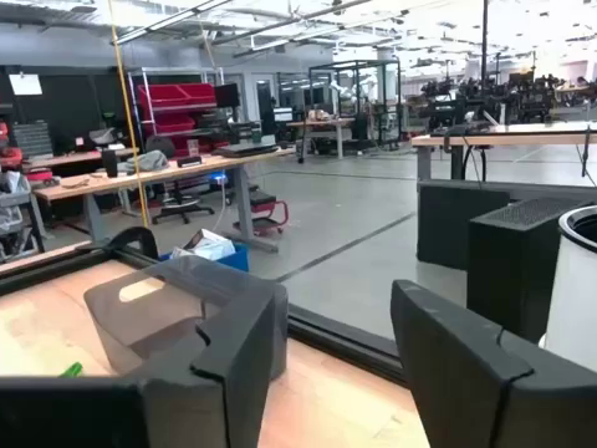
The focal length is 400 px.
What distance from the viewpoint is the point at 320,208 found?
13.861ft

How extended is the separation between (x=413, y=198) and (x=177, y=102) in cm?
314.9

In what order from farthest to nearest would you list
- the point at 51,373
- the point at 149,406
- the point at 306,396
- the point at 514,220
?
the point at 514,220
the point at 51,373
the point at 306,396
the point at 149,406

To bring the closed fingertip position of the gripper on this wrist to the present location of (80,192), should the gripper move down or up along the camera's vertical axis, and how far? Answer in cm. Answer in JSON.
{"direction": "up", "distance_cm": 19.1}

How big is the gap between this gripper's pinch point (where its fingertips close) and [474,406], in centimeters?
4.8

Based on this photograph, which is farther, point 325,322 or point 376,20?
point 376,20

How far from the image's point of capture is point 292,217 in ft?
13.18

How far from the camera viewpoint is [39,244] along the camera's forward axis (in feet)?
7.20

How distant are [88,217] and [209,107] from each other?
3.06m

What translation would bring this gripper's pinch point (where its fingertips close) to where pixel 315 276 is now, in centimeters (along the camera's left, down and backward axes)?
(-9.9, 32.4, -251.5)

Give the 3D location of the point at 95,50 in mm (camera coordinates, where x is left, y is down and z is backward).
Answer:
(2490, -2124, -4879)

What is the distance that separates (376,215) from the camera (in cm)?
379.9

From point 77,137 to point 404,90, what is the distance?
4.19 metres

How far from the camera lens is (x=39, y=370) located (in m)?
0.43

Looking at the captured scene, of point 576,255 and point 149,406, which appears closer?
point 149,406

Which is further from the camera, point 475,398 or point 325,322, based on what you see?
point 325,322

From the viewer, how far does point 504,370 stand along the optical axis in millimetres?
60

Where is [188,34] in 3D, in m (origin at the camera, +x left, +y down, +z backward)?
(1.422, -2.448, -5.176)

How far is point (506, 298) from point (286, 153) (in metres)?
1.88

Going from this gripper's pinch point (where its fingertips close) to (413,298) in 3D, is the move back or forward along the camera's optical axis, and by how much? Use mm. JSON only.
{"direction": "back", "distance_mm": 17}

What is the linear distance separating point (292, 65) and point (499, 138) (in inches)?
157.07

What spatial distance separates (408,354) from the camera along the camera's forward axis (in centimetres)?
9.3

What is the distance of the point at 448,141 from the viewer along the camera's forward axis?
7.791 feet

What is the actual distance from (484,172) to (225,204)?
2.51 meters

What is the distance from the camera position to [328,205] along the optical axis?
4.25m

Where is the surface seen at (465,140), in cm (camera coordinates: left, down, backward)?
(-95.2, -47.8, -230.3)

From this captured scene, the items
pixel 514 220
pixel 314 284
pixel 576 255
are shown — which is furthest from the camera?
pixel 314 284
